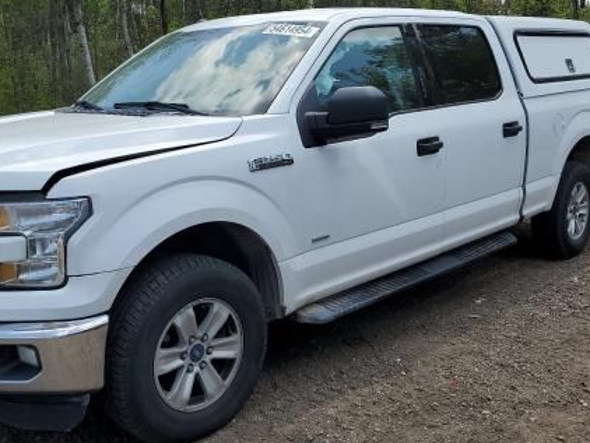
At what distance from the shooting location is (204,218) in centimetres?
295

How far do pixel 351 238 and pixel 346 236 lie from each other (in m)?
0.05

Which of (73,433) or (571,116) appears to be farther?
(571,116)

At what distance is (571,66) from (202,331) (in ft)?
13.9

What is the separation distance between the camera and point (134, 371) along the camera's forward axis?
8.94ft

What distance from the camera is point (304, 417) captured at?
3311mm

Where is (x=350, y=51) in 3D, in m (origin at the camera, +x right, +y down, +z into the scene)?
(0.31, -0.96, 3.84)

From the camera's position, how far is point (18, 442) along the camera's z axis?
10.1 ft

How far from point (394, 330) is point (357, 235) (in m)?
0.93

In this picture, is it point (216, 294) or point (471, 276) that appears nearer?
point (216, 294)

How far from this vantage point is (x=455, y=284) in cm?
533

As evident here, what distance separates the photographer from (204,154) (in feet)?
9.80

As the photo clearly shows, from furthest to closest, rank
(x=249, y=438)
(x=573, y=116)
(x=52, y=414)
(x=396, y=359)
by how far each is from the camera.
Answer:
1. (x=573, y=116)
2. (x=396, y=359)
3. (x=249, y=438)
4. (x=52, y=414)

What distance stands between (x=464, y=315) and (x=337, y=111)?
79.0 inches

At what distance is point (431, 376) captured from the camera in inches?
148

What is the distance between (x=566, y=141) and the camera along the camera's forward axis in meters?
5.54

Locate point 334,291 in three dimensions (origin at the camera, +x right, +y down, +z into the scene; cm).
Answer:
(21, 37, 370)

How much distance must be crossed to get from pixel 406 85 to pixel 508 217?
1.45 meters

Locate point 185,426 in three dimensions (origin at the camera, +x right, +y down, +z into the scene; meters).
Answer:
(-0.48, 0.89, 2.97)

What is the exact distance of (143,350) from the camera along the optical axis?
2739 mm

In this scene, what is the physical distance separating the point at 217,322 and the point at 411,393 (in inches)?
45.0

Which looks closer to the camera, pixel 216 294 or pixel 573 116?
pixel 216 294

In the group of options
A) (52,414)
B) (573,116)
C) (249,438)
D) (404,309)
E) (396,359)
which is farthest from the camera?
(573,116)
